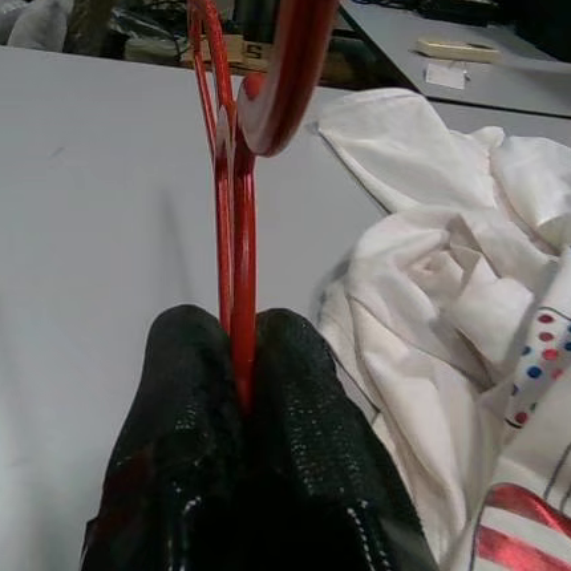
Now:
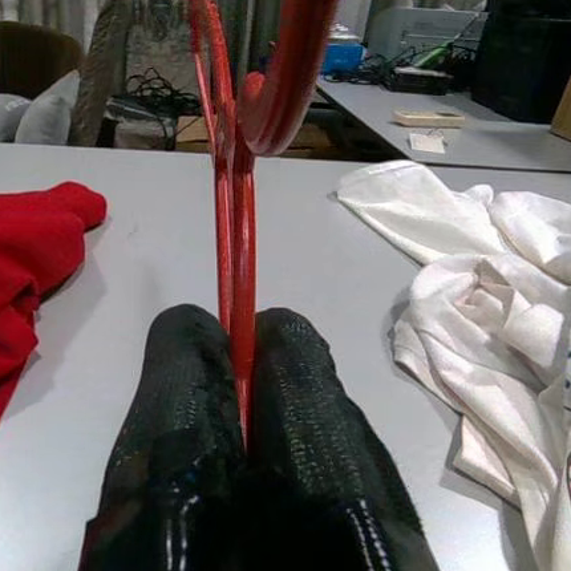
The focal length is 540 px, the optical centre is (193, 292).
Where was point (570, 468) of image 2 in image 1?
[485, 509]
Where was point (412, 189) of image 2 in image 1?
[403, 124]
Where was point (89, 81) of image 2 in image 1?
out of view
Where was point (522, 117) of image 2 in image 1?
[567, 56]
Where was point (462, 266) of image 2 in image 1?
[431, 220]
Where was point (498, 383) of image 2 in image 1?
[434, 375]
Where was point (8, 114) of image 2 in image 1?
[3, 17]
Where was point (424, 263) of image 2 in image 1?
[391, 213]
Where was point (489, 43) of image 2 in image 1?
out of view
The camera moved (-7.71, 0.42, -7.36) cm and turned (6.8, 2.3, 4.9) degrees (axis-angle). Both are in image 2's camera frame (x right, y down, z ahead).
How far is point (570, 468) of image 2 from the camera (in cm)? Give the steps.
Same point in image 1: (485, 509)
Lens distortion: small
Without the rotation = (485, 509) rotated by (-6.8, -2.3, -4.9) degrees = (493, 555)
Parallax in y = 555 − 468 = 87 px
Pixels from centre = 555 − 292 = 263 px
Depth = (focal length × move down − pixels from centre × move ahead) / parallax = (540 × 0.42 − 263 × (-7.36)) / 87 = (226.8 − (-1935.68)) / 87 = 2162.48 / 87 = 24.9 cm
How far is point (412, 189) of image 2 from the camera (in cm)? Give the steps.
Same point in image 1: (403, 124)
Lens distortion: small
Without the rotation = (403, 124) rotated by (-6.8, -2.3, -4.9) degrees = (361, 178)
Parallax in x = 361 − 412 = -51 px
Pixels from centre = 361 − 193 = 168 px
Depth = (focal length × move right − pixels from centre × move ahead) / parallax = (540 × (-7.71) − 168 × (-7.36)) / (-51) = (-4163.4 − (-1236.48)) / (-51) = -2926.92 / (-51) = 57.4 cm
